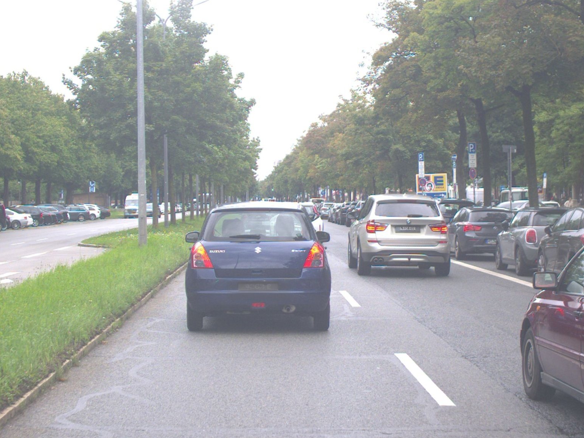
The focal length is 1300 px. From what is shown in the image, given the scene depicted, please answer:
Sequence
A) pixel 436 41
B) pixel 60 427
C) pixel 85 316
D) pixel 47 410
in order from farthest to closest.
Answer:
1. pixel 436 41
2. pixel 85 316
3. pixel 47 410
4. pixel 60 427

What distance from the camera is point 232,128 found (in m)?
53.3

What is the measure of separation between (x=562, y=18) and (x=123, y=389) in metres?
21.3

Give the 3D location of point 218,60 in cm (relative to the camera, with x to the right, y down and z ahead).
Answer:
(-291, -626, 5168)

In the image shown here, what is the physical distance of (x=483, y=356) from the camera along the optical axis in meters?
12.9

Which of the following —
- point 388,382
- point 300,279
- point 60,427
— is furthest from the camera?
point 300,279

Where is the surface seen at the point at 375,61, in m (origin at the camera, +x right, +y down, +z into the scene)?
(3.59, -6.79, 56.42)

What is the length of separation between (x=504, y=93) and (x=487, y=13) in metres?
3.44

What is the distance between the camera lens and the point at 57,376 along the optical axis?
10353mm

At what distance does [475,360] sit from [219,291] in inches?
117

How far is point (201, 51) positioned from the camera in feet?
167

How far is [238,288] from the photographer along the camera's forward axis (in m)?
14.0

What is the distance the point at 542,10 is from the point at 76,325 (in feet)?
70.3

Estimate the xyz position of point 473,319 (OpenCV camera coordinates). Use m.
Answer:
(2.32, 1.28, 16.66)

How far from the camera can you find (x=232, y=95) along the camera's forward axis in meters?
52.1

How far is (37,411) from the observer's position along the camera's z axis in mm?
9287

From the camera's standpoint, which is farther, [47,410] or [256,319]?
[256,319]

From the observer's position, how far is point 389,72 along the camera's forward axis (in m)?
55.9

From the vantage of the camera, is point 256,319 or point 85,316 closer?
point 85,316

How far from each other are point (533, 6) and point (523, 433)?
79.9 ft

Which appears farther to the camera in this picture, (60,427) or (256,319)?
(256,319)

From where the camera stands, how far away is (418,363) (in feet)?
39.8

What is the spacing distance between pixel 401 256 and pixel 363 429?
16366 millimetres
